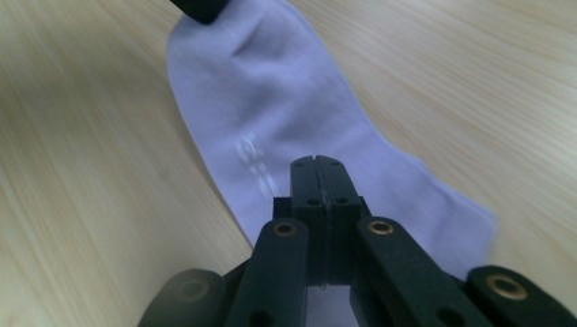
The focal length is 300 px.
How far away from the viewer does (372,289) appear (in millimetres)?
63

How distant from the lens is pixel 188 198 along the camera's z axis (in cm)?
14.5

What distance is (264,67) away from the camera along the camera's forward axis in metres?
0.14

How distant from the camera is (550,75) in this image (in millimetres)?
174

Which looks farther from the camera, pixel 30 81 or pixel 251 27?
pixel 30 81

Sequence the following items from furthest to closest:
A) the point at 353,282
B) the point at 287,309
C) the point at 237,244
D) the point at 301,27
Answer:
the point at 301,27, the point at 237,244, the point at 353,282, the point at 287,309

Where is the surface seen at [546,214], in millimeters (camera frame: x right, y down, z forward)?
(115, 23, 131)

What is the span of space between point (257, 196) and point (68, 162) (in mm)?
112

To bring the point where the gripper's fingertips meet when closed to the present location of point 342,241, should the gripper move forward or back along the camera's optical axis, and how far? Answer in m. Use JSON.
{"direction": "back", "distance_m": 0.039}

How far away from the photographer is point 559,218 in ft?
0.43

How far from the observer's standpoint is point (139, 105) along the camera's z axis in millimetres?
179

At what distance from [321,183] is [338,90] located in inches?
3.14

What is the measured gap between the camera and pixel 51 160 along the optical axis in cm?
16.1

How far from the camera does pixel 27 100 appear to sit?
18.7 centimetres

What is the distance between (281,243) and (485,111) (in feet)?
0.51

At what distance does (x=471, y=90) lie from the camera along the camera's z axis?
0.562ft

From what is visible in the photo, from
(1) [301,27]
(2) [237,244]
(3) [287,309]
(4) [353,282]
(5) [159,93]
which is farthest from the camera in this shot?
(5) [159,93]

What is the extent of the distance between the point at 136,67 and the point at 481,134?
0.21 m

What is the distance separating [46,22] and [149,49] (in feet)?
0.34

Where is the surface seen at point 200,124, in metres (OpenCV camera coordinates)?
(-0.039, -0.017, 0.133)

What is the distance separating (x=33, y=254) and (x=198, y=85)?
10.8 cm

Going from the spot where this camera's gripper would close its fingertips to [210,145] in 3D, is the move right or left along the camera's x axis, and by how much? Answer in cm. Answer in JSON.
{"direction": "left", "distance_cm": 4.3}

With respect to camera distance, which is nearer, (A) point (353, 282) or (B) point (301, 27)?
(A) point (353, 282)

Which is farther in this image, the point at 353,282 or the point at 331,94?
the point at 331,94

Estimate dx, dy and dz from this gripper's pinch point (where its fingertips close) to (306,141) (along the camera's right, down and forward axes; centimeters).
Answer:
(0.0, -1.7, 2.5)

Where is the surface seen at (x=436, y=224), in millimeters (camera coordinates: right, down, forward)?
(58, 24, 115)

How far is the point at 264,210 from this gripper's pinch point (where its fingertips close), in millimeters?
25
